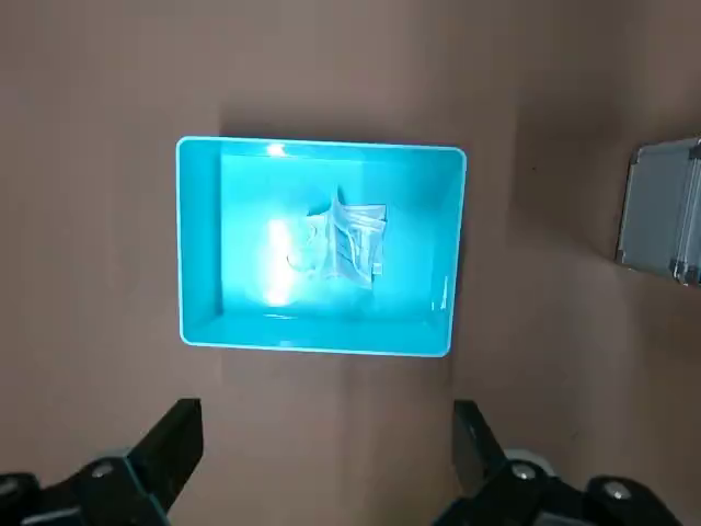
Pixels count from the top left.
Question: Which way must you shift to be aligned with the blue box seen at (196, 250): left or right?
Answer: left

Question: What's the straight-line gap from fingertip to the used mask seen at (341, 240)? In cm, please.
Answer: 40.9

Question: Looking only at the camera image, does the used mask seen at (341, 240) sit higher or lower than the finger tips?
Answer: higher

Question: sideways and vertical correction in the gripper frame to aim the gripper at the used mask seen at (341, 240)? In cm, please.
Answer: left 1.3 and up 3.7

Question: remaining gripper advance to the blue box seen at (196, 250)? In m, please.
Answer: 0.367

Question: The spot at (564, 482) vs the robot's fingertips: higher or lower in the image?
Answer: lower

